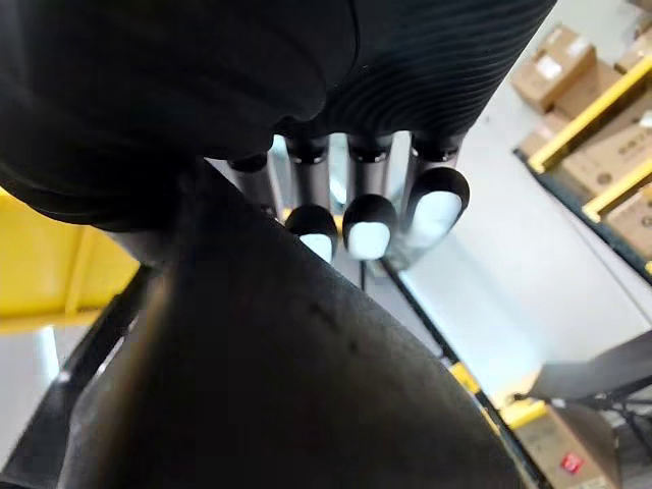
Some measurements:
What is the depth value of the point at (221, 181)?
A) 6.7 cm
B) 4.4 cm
A
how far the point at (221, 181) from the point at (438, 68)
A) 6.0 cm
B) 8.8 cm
A
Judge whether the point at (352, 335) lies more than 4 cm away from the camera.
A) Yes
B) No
A
